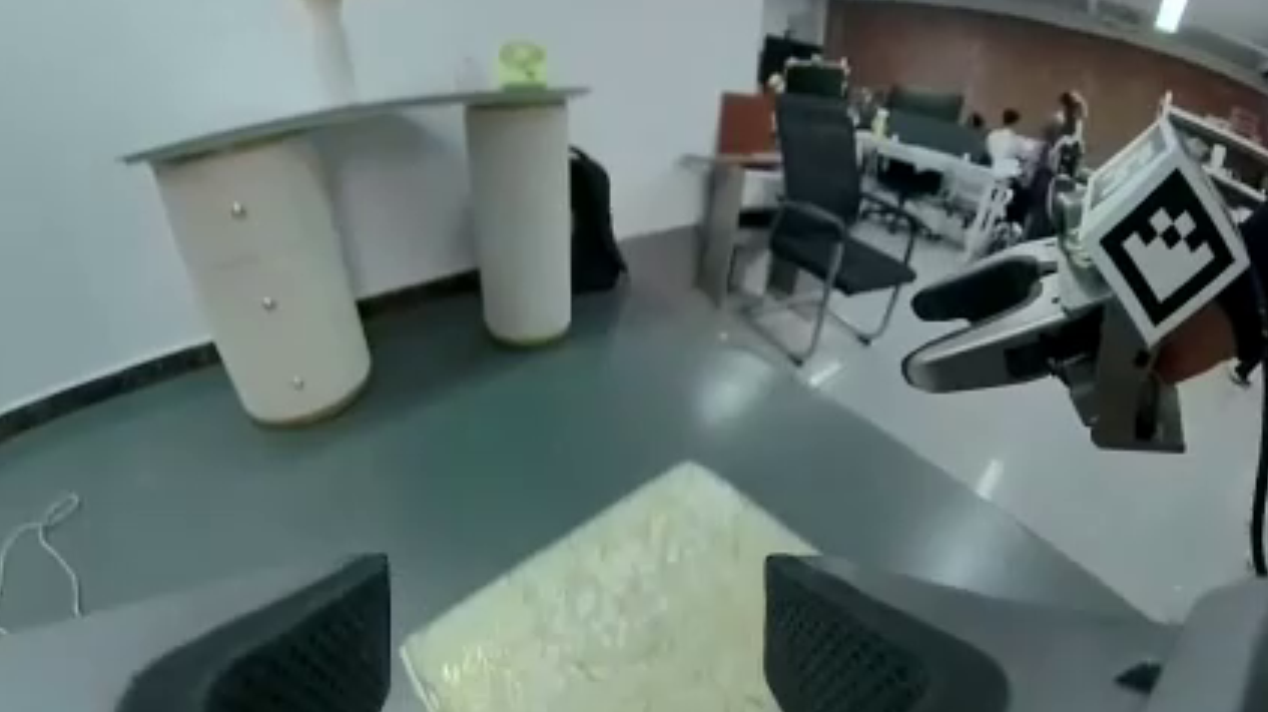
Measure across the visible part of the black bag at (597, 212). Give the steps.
Physical size ~ 48.6 cm
Edges: (596, 163), (599, 289)
Size in the image = sqrt((599 - 596)**2 + (289 - 163)**2) = 126 px
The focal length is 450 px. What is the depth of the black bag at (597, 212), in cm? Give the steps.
Distance from the camera = focal length * physical size / size in the image = 450 * 48.6 / 126 = 173.6 cm
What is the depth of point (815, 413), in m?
1.215
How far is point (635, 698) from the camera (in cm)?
27.0
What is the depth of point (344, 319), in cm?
113.8
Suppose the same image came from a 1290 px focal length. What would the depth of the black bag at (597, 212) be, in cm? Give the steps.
Distance from the camera = focal length * physical size / size in the image = 1290 * 48.6 / 126 = 497.6 cm
